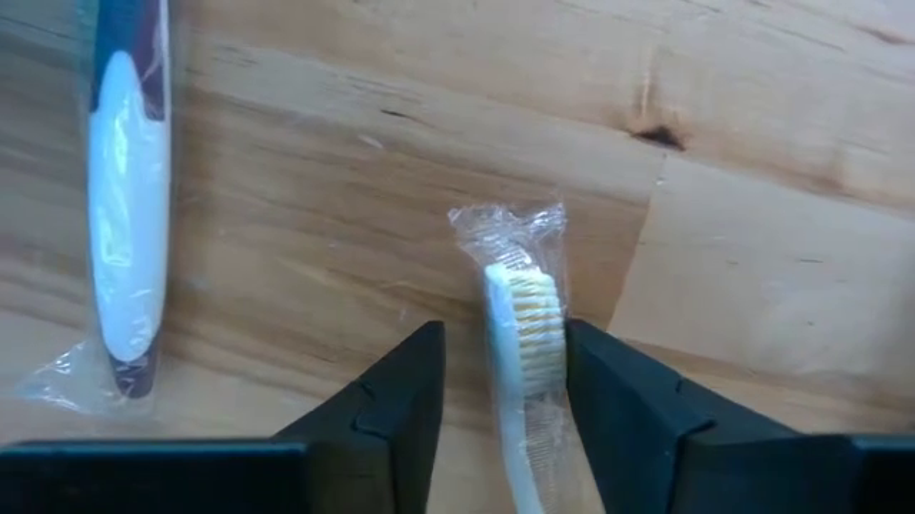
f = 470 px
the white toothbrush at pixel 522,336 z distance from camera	102 millimeters.
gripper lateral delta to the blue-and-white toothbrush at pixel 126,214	Left by 79 millimeters.
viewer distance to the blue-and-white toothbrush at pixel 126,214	92 millimeters.
